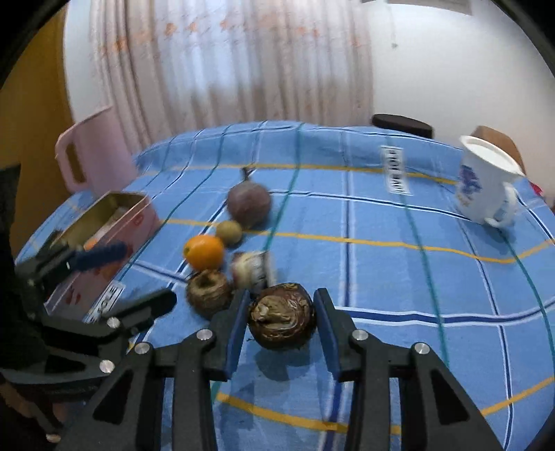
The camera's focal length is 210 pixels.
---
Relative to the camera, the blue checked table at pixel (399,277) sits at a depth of 6.0 inches.
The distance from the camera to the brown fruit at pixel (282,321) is 3.9 inches.
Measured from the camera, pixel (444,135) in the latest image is 60.2 inches away.
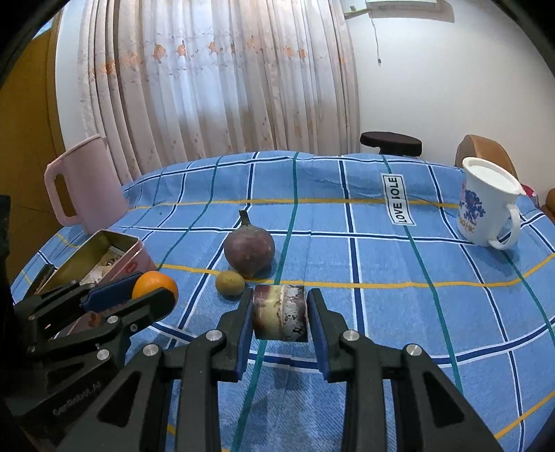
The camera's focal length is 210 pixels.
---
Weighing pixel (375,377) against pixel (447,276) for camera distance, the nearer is pixel (375,377).
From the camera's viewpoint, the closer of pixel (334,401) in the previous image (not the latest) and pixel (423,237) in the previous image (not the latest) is pixel (334,401) in the previous image (not the latest).
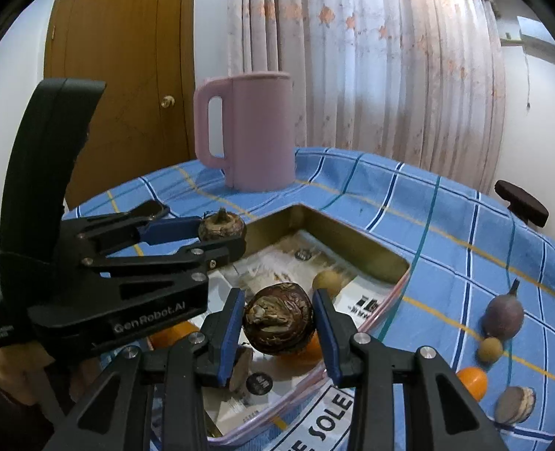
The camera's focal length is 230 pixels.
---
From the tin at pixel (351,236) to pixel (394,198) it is 7.0 inches.
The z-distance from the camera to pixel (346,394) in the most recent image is 4.7 inches.
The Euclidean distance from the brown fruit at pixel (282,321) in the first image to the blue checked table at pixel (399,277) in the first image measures 4.4 inches.
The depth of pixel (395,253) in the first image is 6.8 inches.
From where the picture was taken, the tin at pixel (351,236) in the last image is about 8.4 inches away.
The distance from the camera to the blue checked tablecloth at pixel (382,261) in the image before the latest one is 7.9 inches.
